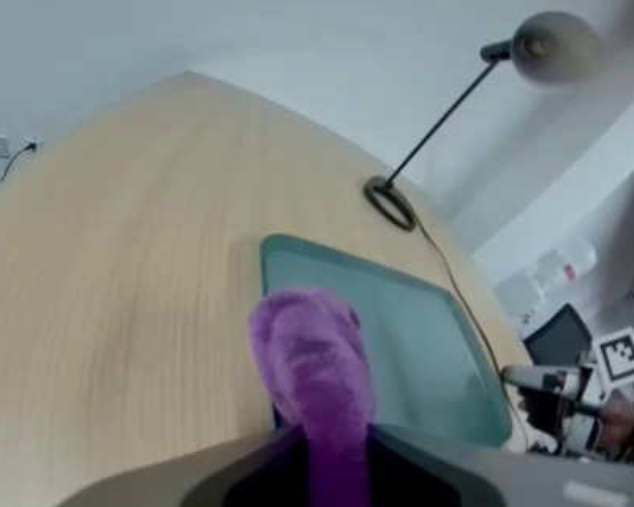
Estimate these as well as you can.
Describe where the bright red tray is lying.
The tray is green, not red; it's on the table.
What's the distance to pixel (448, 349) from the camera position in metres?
0.276 metres
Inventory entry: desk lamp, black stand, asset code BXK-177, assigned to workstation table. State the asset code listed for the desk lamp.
BXK-177
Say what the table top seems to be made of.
Light wood or wood laminate
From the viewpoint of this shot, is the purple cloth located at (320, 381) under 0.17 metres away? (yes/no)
yes
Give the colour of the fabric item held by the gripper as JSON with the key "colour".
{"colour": "purple"}
